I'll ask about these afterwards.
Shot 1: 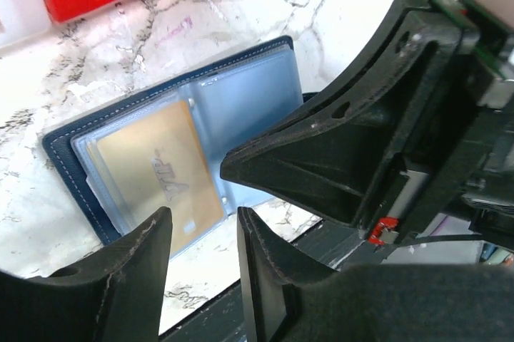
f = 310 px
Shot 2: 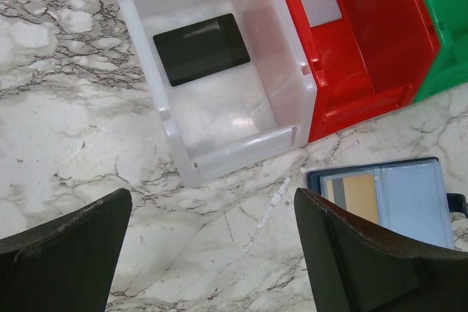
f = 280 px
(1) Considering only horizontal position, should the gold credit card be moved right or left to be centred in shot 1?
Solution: Right.
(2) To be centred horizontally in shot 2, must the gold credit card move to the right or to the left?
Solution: Left.
